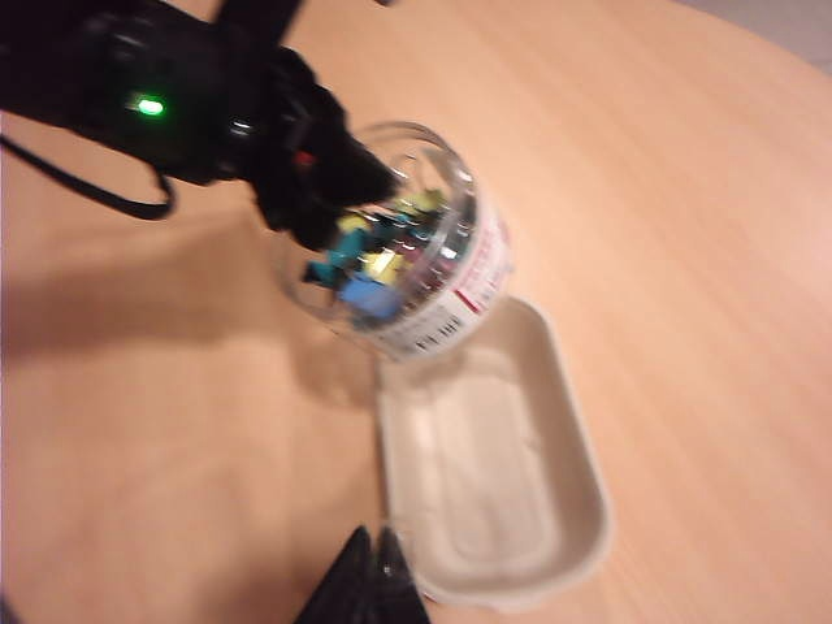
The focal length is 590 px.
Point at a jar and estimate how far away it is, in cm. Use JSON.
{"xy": [408, 267], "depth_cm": 26.6}
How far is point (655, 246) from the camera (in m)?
0.472
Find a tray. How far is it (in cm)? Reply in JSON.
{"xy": [493, 468], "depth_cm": 37.1}
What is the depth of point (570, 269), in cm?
46.1
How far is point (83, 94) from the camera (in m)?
0.202
